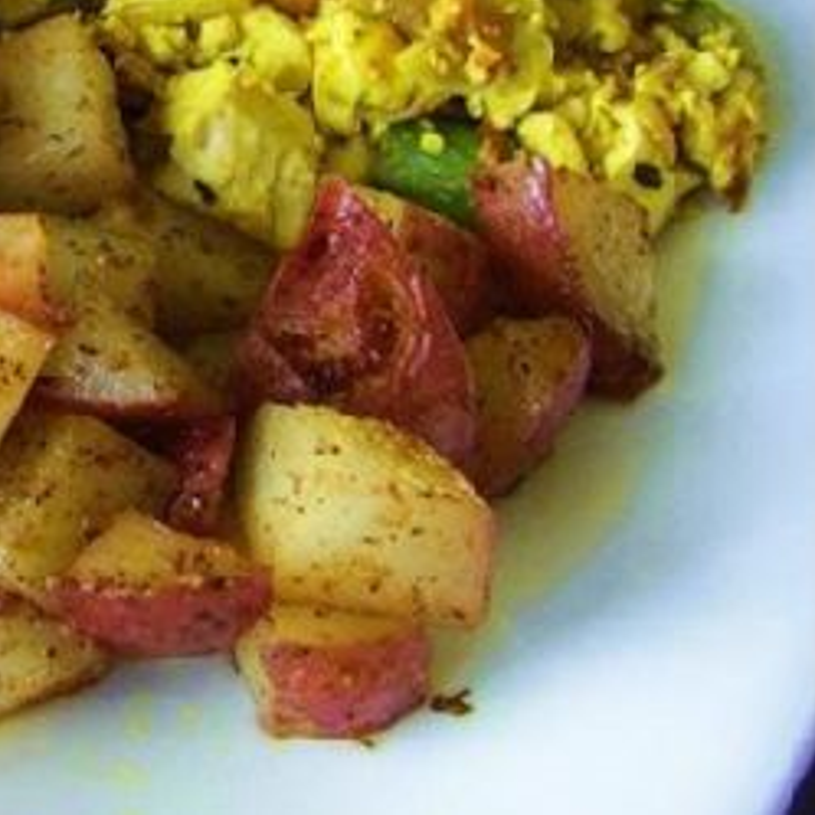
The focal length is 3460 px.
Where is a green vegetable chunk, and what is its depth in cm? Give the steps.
Location: (430, 165)
Endpoints: (381, 139), (476, 211)
Size in pixels = sqrt((476 - 381)**2 + (211 - 139)**2) = 119 px
Physical size ~ 1.4 cm
Depth = focal length * physical size / size in pixels = 3460 * 1.4 / 119 = 40.7 cm
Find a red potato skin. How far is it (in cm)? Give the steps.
Location: (358, 332)
Endpoints: (289, 253), (472, 456)
Size in pixels = sqrt((472 - 289)**2 + (456 - 253)**2) = 273 px
Physical size ~ 3.0 cm
Depth = focal length * physical size / size in pixels = 3460 * 3.0 / 273 = 38.0 cm
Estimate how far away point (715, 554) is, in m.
0.378
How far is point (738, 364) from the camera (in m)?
0.401
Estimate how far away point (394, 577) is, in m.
0.360
